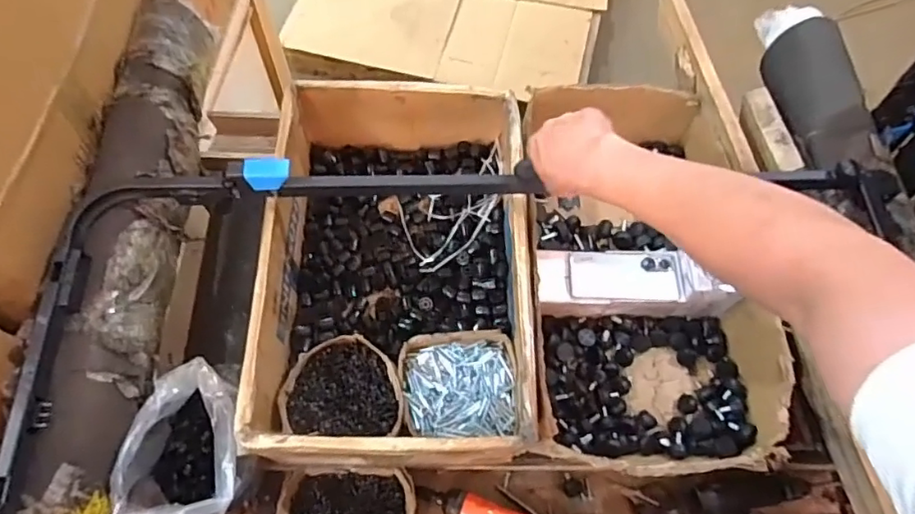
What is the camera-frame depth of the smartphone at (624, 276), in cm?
85.9
